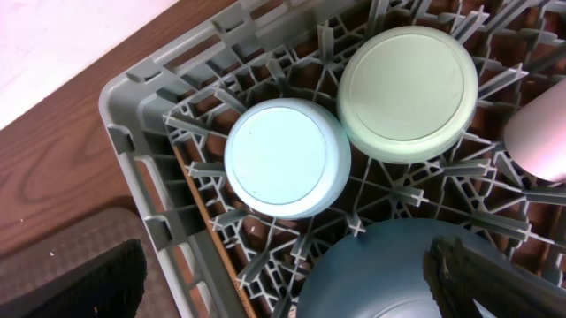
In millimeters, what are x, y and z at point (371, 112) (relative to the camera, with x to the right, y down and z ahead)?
(71, -35, 224)

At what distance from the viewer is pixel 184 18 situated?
37.1 centimetres

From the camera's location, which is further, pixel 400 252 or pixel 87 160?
pixel 87 160

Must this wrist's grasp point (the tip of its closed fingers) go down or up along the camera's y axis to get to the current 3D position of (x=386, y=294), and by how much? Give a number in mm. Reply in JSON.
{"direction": "down", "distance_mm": 58}

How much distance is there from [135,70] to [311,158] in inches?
7.34

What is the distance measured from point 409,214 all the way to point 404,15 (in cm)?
20.8

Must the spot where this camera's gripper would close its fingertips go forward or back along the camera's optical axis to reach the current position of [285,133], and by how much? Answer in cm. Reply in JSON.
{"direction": "forward", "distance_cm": 13.9}

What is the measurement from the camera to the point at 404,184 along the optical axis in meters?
0.295

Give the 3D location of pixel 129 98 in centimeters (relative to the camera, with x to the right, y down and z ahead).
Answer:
(-15.2, -6.0, 28.8)

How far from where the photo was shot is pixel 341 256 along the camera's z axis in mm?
231

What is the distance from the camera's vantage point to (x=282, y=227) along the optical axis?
31.0cm

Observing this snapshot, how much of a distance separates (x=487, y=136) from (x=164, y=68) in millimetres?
330

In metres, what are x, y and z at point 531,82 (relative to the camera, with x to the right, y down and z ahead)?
(0.244, -0.073, 0.276)

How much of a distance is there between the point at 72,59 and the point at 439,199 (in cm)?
47.0

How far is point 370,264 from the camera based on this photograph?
0.688 feet

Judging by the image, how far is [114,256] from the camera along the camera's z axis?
79 millimetres

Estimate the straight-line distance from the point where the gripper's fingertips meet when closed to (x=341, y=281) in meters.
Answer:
0.139

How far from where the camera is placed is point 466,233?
0.225 m

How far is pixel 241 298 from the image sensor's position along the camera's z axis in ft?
1.019

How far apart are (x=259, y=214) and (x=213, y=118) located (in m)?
0.127

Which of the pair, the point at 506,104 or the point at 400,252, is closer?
the point at 400,252

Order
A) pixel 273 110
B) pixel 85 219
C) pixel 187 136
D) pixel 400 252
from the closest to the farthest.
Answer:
pixel 400 252 < pixel 273 110 < pixel 187 136 < pixel 85 219

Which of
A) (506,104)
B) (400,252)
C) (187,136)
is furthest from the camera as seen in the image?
(187,136)

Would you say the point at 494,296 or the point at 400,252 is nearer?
the point at 494,296

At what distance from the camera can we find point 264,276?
1.039ft

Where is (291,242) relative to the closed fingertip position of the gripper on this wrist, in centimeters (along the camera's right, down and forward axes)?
(1.2, 5.7, 21.5)

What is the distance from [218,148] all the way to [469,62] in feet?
0.850
